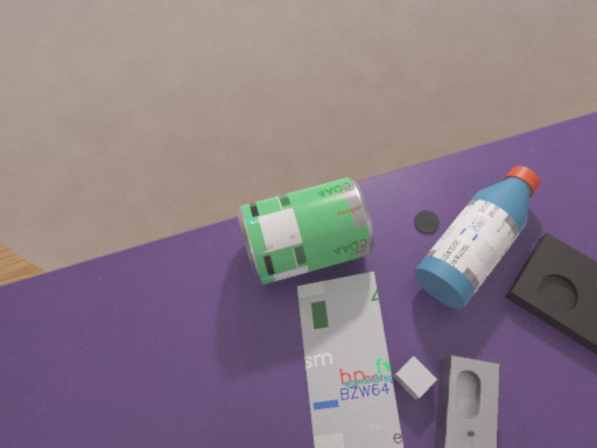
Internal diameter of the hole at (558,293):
1.4 in
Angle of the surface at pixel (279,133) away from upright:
0 degrees
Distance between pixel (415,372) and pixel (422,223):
5.8 in
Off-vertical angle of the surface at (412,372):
90 degrees
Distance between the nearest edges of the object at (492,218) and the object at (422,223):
0.7 in
